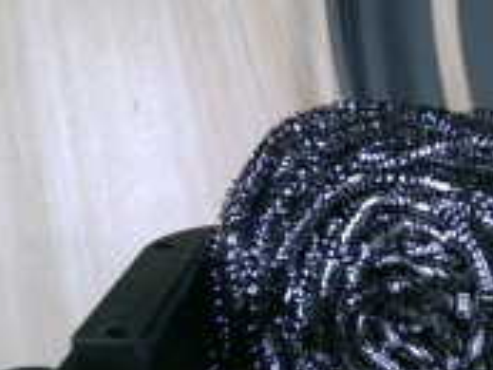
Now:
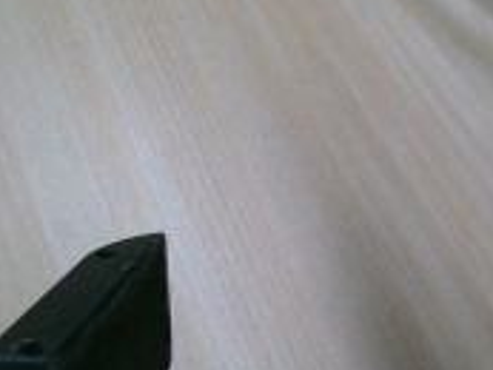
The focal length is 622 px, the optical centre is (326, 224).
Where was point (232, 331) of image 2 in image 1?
out of view
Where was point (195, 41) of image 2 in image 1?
hidden
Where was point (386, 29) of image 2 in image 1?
out of view
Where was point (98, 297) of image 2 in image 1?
on the gripper
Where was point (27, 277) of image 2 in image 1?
out of view
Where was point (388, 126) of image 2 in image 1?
out of view
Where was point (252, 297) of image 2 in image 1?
out of view
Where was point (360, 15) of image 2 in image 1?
out of view
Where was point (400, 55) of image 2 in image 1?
out of view
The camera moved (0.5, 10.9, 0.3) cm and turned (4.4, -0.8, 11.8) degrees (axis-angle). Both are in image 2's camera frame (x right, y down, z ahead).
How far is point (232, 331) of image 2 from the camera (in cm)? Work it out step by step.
Same point in image 1: out of view, so can't triangulate
Depth ≈ 15.8 cm
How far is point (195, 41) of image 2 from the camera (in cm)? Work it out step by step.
Same point in image 1: hidden, so can't triangulate
Depth ≈ 17.3 cm
